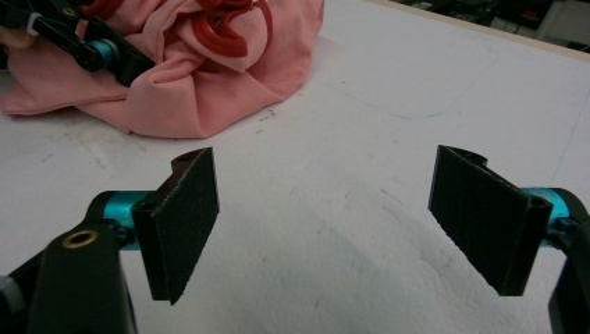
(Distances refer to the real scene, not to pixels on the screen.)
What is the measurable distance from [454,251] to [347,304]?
2.19 inches

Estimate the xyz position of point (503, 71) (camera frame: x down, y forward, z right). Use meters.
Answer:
(-0.081, 0.255, 0.177)

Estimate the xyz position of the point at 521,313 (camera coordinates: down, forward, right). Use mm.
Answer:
(56, 115, 87)

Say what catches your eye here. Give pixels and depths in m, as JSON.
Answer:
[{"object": "garment", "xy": [210, 84], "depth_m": 0.192}]

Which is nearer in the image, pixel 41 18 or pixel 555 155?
pixel 41 18

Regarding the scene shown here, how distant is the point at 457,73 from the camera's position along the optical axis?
25.2 centimetres

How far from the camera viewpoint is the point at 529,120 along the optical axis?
0.672 feet

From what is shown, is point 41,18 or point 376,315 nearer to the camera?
point 376,315

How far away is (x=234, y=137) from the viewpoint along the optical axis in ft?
0.62

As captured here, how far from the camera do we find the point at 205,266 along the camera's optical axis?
0.13 meters

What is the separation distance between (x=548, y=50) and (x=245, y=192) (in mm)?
324

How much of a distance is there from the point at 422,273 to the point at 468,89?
0.555ft

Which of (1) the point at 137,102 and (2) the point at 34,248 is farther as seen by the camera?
(1) the point at 137,102

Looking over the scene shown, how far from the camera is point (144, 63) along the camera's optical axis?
0.582ft

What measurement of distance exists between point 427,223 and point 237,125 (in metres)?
0.13

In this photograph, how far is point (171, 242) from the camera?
0.07m

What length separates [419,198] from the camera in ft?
0.51

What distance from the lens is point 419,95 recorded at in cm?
22.6
